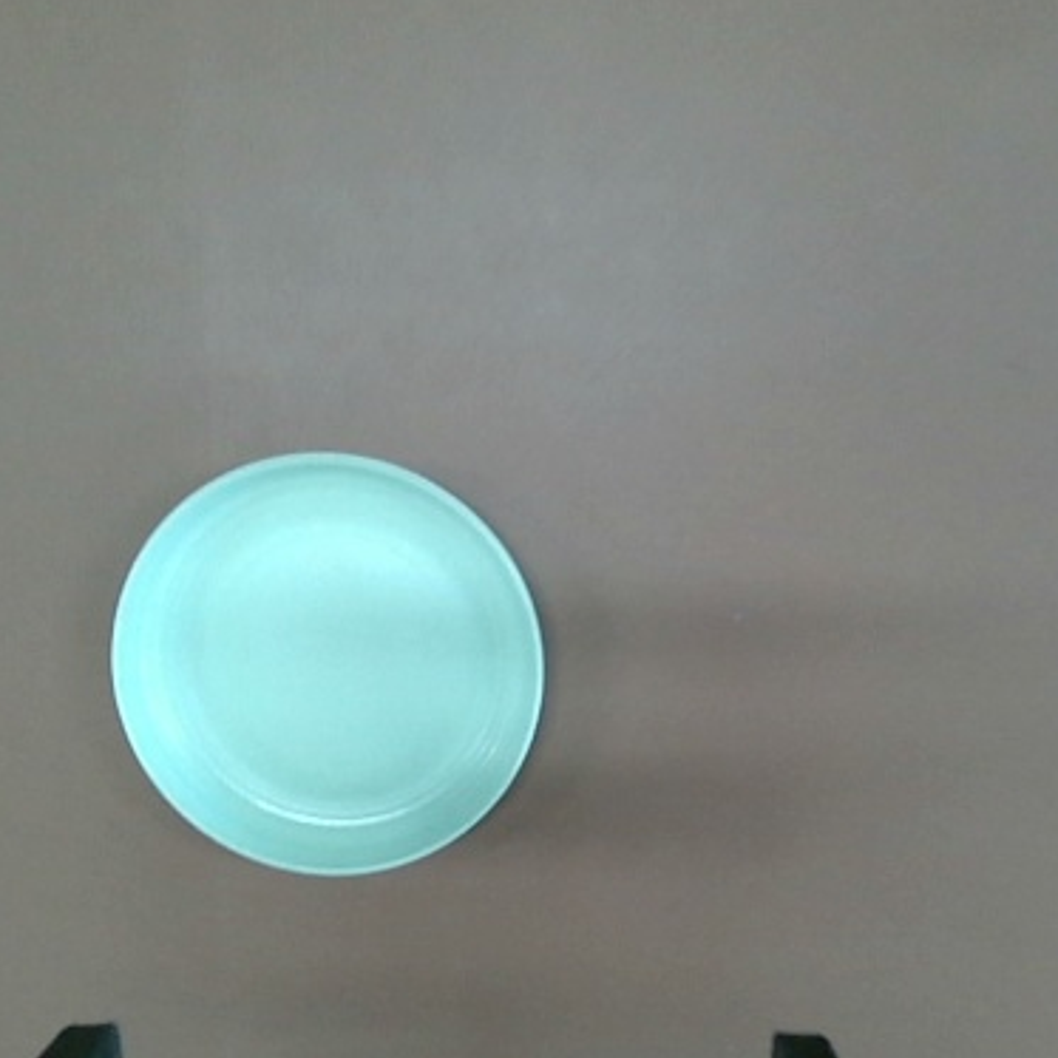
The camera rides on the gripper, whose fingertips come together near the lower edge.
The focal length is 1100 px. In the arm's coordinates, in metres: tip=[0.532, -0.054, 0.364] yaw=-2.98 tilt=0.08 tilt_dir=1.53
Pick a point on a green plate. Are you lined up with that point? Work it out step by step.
Green plate: at (327, 662)
Where the gripper would land: (510, 639)
Gap right in the image ≈ -0.087 m
Gap up in the image ≈ -0.013 m
Image right, in the arm's axes = (cos(yaw), sin(yaw)) = (cos(-2.98), sin(-2.98)) = (-0.987, -0.161)
Image up, in the arm's axes = (-sin(yaw), cos(yaw)) = (0.161, -0.987)
Move = gap right × image right + gap up × image up = -0.087 × (-0.987, -0.161) + (-0.013) × (0.161, -0.987) = (0.084, 0.027) m
Target = tip + move = (0.532, -0.054) + (0.084, 0.027) = (0.616, -0.027) m
Distance to move = √(0.084² + 0.027²) = 0.088 m
Lined up (within 0.02 m)? 0.088 ≥ 0.02, so no
